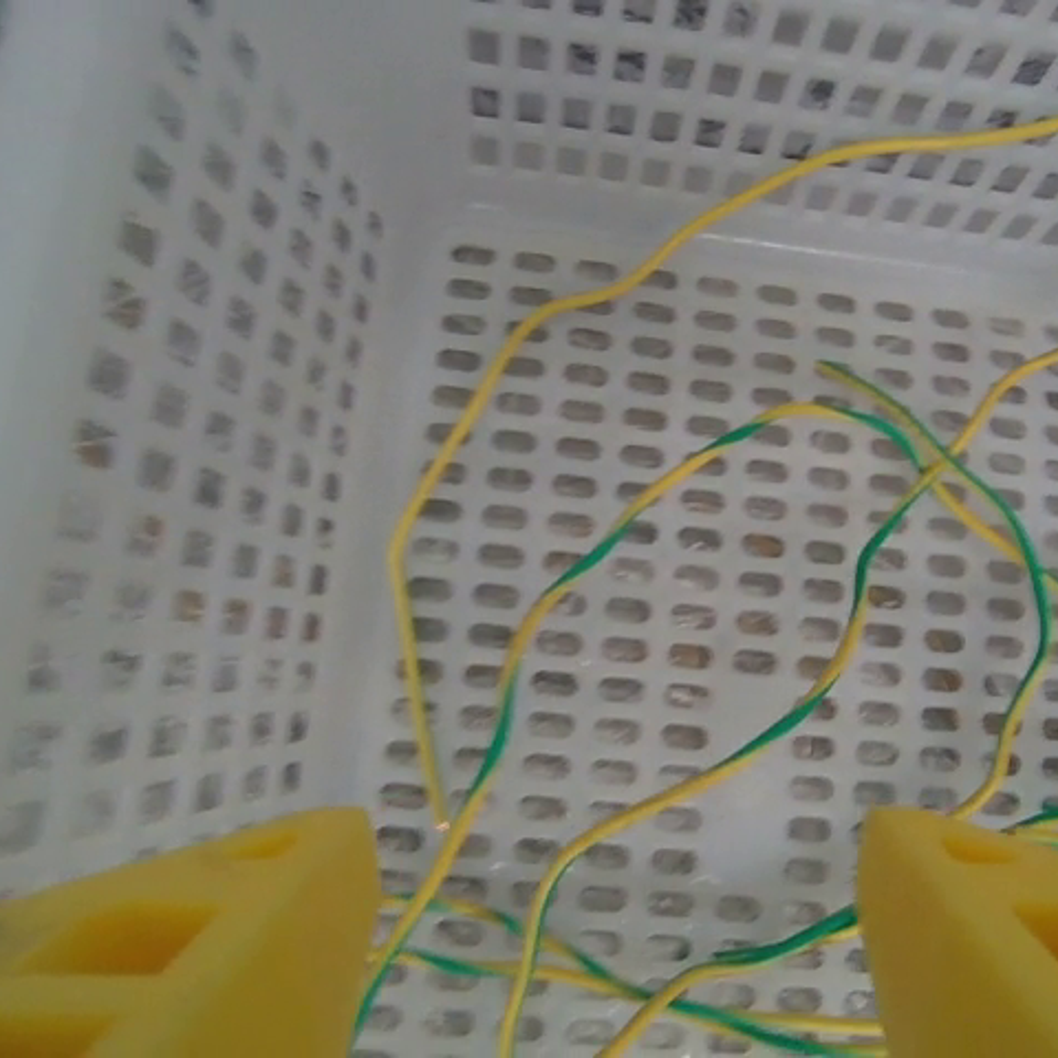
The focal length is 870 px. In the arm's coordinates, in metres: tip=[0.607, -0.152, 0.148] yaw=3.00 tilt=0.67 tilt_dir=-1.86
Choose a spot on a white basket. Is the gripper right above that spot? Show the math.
White basket: pixel (148, 490)
Where the gripper would land: (564, 782)
Gap right in the picture ~ -0.066 m
Gap up in the picture ~ 0.048 m
Picture right, in the arm's axes = (cos(yaw), sin(yaw)) = (cos(3.00), sin(3.00)) = (-0.990, 0.141)
Picture up, in the arm's axes = (-sin(yaw), cos(yaw)) = (-0.141, -0.990)
Move = gap right * picture right + gap up * picture up = -0.066 * (-0.990, 0.141) + 0.048 * (-0.141, -0.990) = (0.059, -0.057) m
New position = tip + move = (0.607, -0.152) + (0.059, -0.057) = (0.666, -0.209) m
Length of the move = sqrt(0.059**2 + (-0.057)**2) = 0.082 m
Lined up (within 0.02 m)? 0.082 >= 0.02, so no
